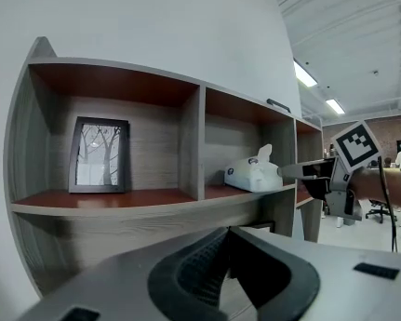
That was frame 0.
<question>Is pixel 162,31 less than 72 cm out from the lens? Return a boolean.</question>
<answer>true</answer>
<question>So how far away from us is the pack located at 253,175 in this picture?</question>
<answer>27.8 cm</answer>
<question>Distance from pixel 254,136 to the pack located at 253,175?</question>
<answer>22.8 cm</answer>
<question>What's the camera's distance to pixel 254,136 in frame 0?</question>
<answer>45.8 cm</answer>
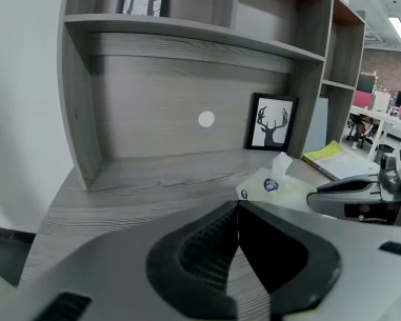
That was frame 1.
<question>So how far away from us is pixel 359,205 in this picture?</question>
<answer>13.4 cm</answer>
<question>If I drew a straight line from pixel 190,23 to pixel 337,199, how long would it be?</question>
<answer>35.0 cm</answer>
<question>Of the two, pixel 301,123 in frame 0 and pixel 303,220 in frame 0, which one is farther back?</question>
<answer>pixel 303,220 in frame 0</answer>
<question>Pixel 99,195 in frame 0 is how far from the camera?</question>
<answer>23.5 cm</answer>
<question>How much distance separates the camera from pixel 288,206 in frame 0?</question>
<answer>37.0 cm</answer>
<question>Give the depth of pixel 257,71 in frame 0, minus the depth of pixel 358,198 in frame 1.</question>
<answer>33.8 cm</answer>
